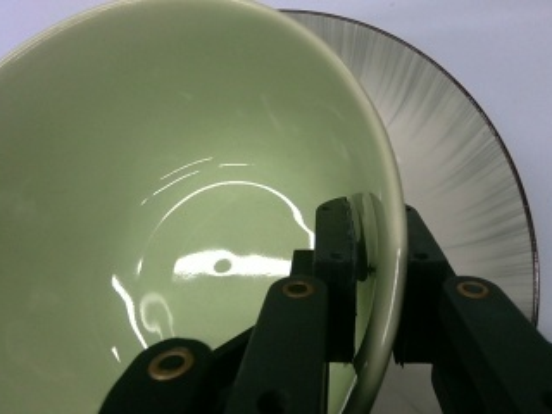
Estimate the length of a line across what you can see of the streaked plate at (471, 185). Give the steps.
True size ≈ 10.0 cm
Opposite edges: (361, 23), (537, 301)
Apparent size = √((537 − 361)² + (301 − 23)²) = 329 px
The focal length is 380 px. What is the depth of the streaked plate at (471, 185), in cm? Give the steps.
Distance = focal length × true size ÷ apparent size = 380 × 10.0 ÷ 329 = 11.6 cm
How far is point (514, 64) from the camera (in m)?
0.142
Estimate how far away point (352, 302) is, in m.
0.069
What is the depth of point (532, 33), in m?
0.144
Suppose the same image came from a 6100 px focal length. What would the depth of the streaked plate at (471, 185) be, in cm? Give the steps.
Distance = focal length × true size ÷ apparent size = 6100 × 10.0 ÷ 329 = 185.4 cm
